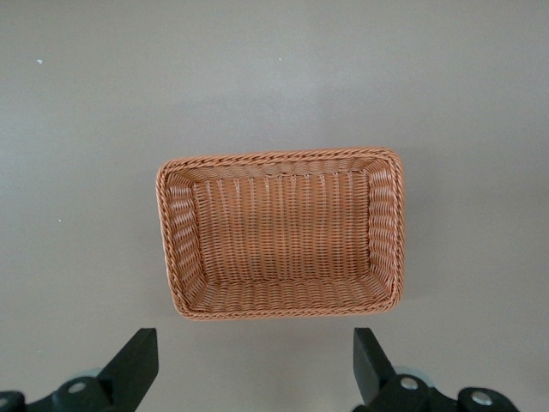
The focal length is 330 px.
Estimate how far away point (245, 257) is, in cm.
53.7
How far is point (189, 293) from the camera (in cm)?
51.1
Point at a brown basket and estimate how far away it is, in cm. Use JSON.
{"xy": [273, 233], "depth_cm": 52.8}
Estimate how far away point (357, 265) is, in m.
0.533
